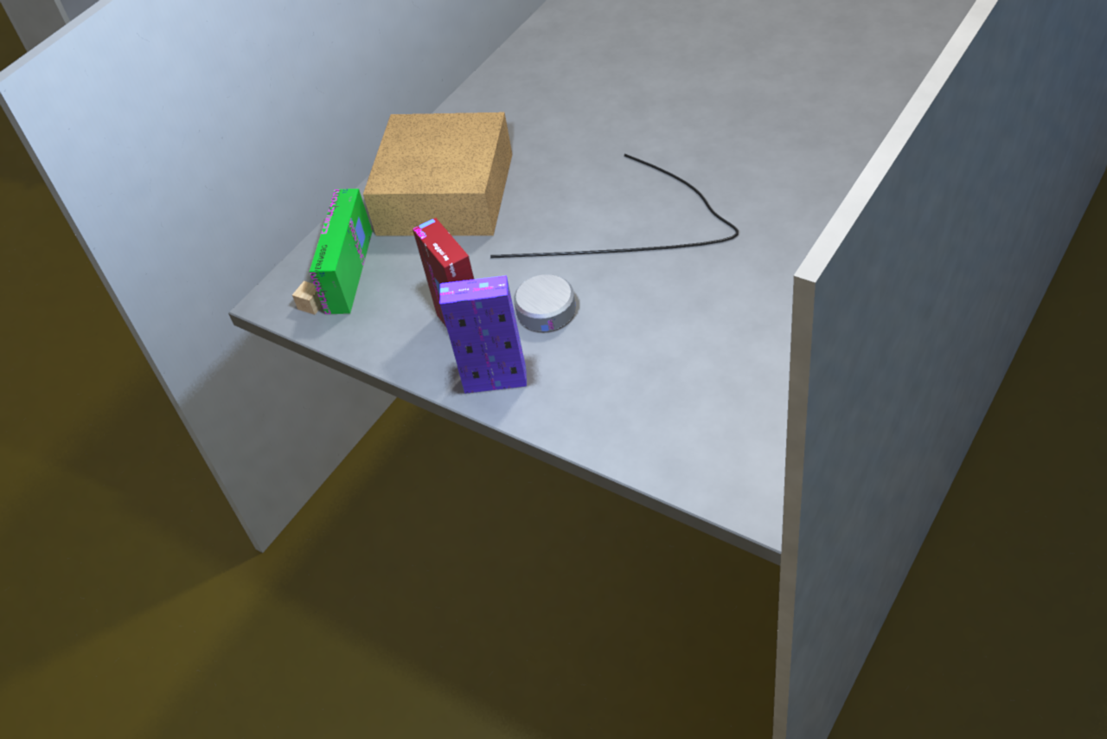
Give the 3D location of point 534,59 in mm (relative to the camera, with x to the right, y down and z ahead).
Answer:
(-33, -547, 2083)

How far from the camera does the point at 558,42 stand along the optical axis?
210.7cm

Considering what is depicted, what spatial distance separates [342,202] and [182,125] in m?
0.371

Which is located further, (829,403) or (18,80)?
(18,80)

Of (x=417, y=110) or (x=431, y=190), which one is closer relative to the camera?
(x=431, y=190)

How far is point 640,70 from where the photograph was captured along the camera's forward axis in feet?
6.637

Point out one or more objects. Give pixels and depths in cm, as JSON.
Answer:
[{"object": "can", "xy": [545, 303], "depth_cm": 163.6}, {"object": "box", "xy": [341, 252], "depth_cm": 168.1}]

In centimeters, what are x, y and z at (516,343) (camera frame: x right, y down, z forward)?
(-4.7, -3.4, 152.1)

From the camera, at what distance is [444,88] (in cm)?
249.9

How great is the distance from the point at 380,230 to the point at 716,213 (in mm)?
511

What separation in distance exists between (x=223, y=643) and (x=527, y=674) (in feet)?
2.058

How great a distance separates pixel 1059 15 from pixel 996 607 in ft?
3.697

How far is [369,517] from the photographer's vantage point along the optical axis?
2.537 meters

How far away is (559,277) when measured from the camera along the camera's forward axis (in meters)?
1.666

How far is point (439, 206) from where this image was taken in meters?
1.760

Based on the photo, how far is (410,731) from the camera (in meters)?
2.204

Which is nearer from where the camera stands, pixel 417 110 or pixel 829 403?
pixel 829 403

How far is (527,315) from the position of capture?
1630 millimetres
